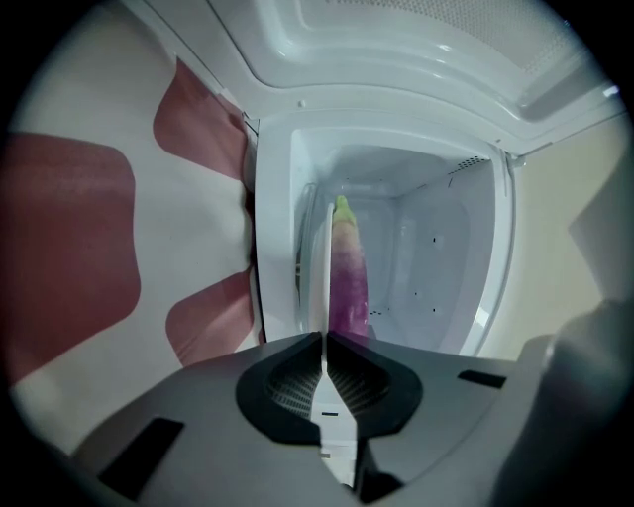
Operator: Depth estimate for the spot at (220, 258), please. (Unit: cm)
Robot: Roughly 9.6 centimeters.
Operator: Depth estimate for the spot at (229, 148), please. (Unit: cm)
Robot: Roughly 9.0 centimeters.
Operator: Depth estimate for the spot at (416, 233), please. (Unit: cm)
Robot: Roughly 25.9 centimeters.
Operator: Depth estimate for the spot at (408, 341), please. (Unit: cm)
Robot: Roughly 23.3 centimeters.
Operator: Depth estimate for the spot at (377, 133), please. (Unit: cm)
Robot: Roughly 9.0 centimeters.
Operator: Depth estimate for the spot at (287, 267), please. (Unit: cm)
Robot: Roughly 11.4 centimeters.
